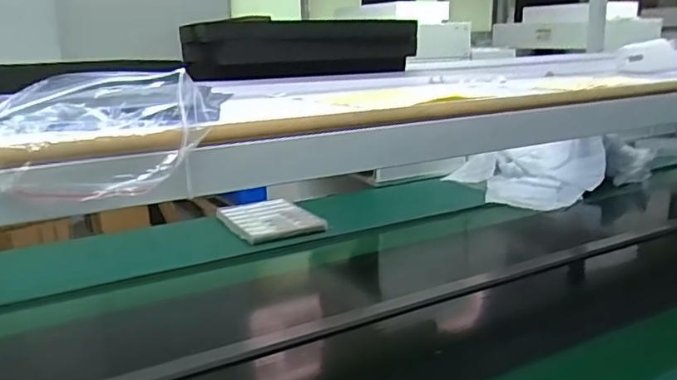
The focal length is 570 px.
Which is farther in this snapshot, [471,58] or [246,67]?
[471,58]

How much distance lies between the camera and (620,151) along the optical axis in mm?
2097

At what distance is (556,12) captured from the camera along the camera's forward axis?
2.611 metres

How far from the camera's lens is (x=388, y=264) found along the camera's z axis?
2.328 metres

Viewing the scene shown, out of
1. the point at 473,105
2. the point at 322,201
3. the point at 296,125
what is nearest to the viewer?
the point at 296,125

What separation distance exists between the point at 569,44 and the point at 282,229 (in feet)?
5.039

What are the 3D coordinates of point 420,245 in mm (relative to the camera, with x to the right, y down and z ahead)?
(331, 225, 2322)

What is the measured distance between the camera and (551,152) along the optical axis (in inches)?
82.02

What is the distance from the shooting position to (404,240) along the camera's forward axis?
2.283m

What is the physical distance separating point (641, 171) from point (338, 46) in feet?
4.419

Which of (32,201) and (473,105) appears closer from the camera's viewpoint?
(32,201)

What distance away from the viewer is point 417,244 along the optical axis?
231.5 centimetres

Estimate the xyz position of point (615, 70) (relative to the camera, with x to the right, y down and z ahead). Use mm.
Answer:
(474, -205, 992)

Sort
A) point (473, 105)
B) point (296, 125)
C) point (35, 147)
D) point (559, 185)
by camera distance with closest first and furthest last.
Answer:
point (35, 147)
point (296, 125)
point (473, 105)
point (559, 185)

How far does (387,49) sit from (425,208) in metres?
1.034

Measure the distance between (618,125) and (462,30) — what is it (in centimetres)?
142.2

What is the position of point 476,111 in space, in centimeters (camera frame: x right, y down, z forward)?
(14.6, -8.3, 61.2)

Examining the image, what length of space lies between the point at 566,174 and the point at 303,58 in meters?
1.341

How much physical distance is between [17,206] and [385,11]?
194.6 cm

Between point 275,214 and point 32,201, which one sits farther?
point 275,214

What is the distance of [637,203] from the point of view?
216.8cm

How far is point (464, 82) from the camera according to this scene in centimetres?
79.4

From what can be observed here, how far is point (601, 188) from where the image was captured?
2.106 meters
